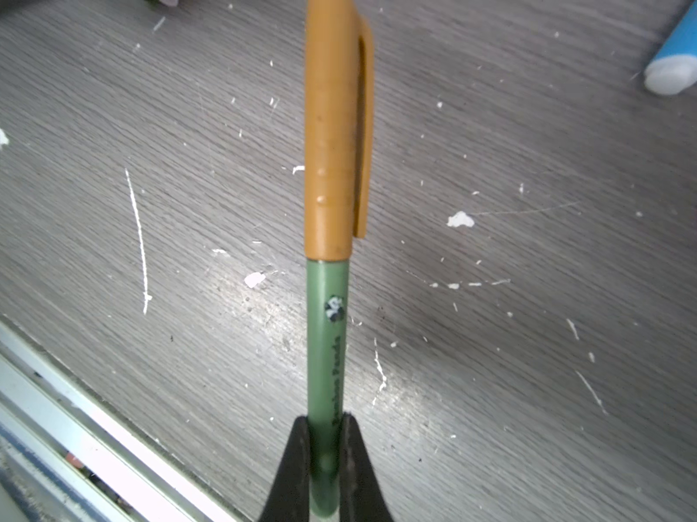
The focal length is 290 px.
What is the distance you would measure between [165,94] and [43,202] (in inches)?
4.16

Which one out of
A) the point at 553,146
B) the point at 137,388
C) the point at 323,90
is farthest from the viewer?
the point at 137,388

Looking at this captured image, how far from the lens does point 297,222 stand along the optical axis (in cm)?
14.8

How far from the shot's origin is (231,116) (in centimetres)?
14.9

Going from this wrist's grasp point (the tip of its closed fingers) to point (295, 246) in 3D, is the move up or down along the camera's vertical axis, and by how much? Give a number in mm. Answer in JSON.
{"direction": "up", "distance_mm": 58}

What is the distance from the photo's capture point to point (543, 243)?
5.29 inches

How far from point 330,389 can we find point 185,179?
0.14 metres

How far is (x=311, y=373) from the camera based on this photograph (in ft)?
0.27

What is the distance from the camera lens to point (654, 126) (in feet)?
0.42

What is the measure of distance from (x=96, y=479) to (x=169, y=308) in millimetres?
128

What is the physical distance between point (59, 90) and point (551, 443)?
316 mm

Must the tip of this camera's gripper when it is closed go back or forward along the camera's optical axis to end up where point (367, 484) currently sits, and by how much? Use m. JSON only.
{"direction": "back", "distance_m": 0.028}

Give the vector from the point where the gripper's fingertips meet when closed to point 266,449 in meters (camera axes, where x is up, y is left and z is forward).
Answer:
(-0.047, 0.037, 0.065)

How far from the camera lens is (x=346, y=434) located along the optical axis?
81 millimetres

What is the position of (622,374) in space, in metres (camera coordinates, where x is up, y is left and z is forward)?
(-0.045, -0.116, 0.134)

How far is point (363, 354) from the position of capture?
14.7cm

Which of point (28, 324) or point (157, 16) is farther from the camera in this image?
point (28, 324)

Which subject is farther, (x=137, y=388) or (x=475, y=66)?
(x=137, y=388)

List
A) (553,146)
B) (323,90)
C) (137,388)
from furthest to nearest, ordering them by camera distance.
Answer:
(137,388) → (553,146) → (323,90)

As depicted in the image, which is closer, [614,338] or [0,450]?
[614,338]

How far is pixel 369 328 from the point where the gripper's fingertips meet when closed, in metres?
0.06

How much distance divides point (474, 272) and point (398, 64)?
0.10 m

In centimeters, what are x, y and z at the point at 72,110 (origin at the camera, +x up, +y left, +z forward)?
(8.4, 16.4, 16.1)

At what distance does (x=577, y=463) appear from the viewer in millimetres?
138

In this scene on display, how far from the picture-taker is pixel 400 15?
5.34 inches

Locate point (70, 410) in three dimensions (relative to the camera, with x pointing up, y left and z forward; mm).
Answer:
(-92, 183, 176)

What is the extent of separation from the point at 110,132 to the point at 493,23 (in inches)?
7.97
